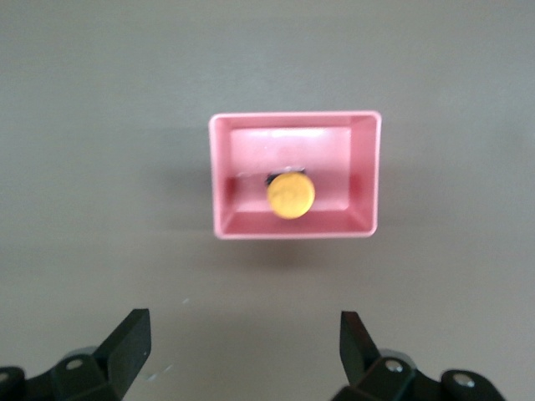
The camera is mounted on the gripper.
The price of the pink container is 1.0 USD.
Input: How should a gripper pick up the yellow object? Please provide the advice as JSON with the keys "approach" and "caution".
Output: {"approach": "Descend from above and close the fingers gently on opposite sides of the object.", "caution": "Avoid striking the walls of the surrounding container."}
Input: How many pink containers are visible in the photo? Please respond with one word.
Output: One
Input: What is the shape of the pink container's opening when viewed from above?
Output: The opening of the pink container is rectangular with rounded corners.
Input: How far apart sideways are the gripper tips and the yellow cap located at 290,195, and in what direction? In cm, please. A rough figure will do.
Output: right 3 centimeters
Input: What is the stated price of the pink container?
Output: The stated price of the pink container is 1.0 USD.
